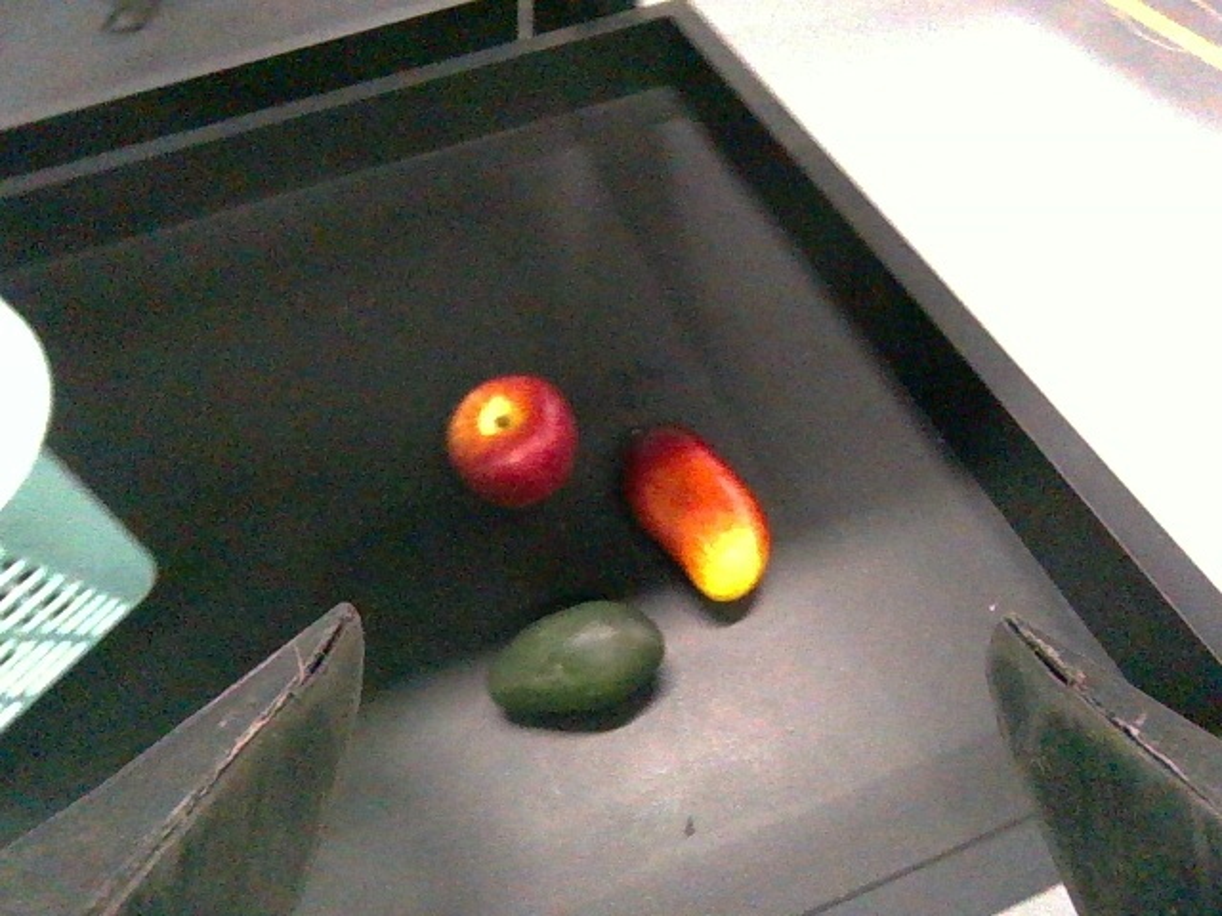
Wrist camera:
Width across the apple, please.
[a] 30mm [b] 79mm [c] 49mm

b

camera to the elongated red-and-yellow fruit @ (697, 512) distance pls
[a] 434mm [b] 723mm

a

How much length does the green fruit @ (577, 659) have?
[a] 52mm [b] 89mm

b

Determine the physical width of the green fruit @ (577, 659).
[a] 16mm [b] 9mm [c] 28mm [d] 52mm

d

